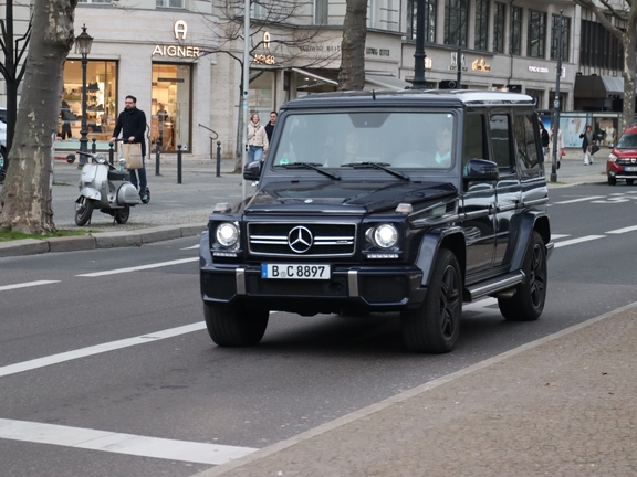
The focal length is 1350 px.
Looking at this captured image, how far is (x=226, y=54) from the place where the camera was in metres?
50.9

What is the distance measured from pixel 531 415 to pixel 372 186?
324 cm

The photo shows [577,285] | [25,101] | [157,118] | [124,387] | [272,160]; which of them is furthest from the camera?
[157,118]

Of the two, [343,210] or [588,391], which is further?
[343,210]

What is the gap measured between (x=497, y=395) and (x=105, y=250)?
11.6 metres

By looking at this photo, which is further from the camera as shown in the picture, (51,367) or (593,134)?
(593,134)

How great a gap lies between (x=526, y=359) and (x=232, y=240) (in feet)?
7.05

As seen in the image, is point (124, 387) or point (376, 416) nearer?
point (376, 416)

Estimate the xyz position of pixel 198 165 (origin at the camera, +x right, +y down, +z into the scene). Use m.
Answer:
(-4.17, -2.56, 47.04)

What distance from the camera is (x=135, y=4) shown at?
153 feet

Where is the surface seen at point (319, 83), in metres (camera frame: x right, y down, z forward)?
(0.02, -6.46, 56.34)

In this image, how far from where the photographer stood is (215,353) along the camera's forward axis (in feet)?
31.5

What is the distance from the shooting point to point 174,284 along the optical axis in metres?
14.1

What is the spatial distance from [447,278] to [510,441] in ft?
10.6

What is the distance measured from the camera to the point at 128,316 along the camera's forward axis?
11508 millimetres

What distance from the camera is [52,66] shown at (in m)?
18.8

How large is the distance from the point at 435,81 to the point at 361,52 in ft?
117

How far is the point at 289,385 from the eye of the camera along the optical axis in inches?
327

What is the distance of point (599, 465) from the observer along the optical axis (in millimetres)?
5807

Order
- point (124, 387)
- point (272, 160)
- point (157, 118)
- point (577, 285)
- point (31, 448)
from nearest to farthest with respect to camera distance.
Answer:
1. point (31, 448)
2. point (124, 387)
3. point (272, 160)
4. point (577, 285)
5. point (157, 118)

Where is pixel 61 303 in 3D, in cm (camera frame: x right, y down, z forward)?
(-236, 59, 1241)

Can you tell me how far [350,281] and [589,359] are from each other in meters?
1.64

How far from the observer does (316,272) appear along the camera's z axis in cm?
903
